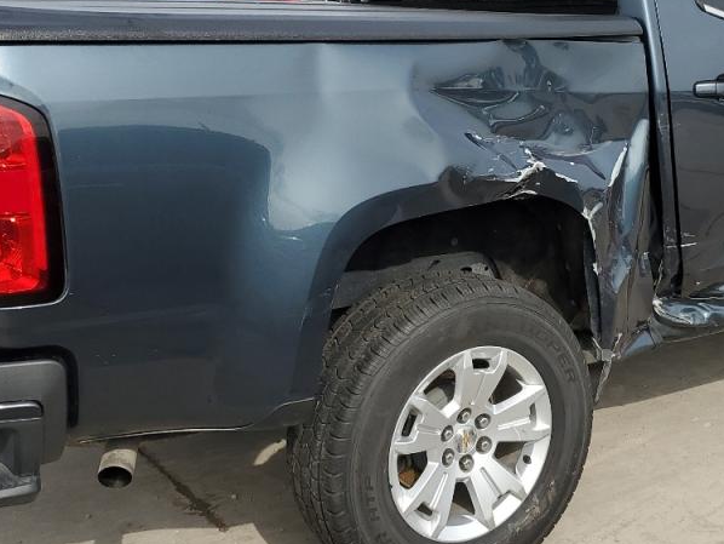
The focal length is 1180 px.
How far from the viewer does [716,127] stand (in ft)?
10.8

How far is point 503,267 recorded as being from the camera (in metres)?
3.33

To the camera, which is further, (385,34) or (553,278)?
(553,278)

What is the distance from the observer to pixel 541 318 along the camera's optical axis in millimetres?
3000

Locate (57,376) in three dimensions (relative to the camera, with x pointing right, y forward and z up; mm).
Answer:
(-622, 2558, -212)

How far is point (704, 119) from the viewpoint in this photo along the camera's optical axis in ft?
10.7

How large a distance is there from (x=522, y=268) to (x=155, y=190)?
1.24 m

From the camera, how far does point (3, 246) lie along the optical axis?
8.17ft

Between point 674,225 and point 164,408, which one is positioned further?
point 674,225

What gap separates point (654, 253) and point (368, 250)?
0.90 meters

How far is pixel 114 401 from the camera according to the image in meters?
2.68

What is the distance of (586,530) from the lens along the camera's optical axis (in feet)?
11.1

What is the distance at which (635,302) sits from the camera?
3311mm

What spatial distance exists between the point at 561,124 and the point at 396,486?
1010 millimetres

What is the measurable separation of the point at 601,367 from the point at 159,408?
1.35 m

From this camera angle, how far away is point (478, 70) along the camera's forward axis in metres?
2.88

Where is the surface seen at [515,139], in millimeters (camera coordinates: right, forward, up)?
(387, 2946, 334)

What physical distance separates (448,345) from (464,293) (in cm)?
14

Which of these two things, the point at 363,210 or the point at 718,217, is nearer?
the point at 363,210

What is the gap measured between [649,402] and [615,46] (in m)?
1.63

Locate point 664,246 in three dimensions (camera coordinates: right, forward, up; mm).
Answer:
(873, 3336, 72)
